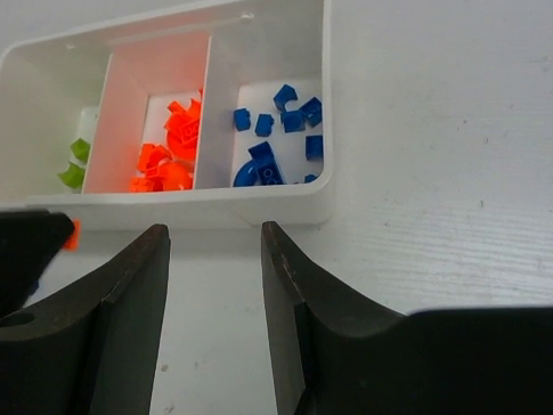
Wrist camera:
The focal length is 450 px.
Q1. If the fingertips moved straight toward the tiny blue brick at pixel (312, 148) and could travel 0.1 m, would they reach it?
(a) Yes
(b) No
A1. b

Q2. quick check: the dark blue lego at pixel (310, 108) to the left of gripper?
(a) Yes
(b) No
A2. b

